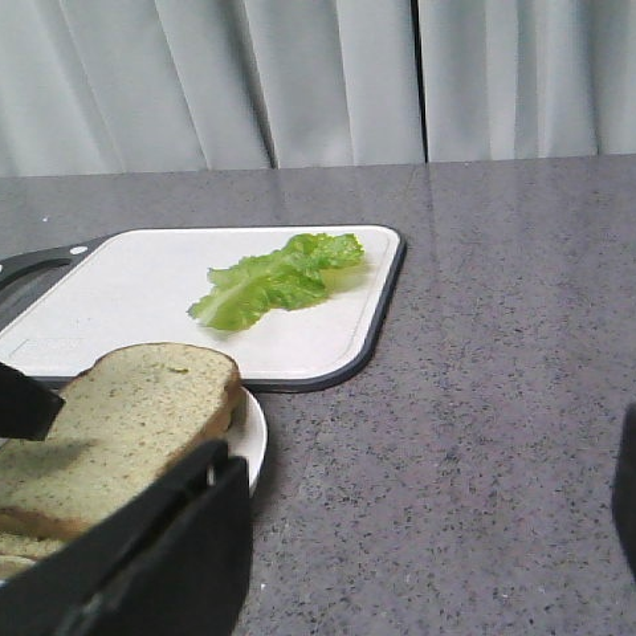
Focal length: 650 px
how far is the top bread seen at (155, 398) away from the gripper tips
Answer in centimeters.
30.8 centimeters
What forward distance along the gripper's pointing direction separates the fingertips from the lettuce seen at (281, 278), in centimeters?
40.5 centimeters
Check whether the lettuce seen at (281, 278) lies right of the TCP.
no
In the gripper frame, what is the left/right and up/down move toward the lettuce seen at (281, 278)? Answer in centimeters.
left: 11.5 centimeters; down: 9.7 centimeters
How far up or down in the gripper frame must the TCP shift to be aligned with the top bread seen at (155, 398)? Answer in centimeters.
down: 11.5 centimeters
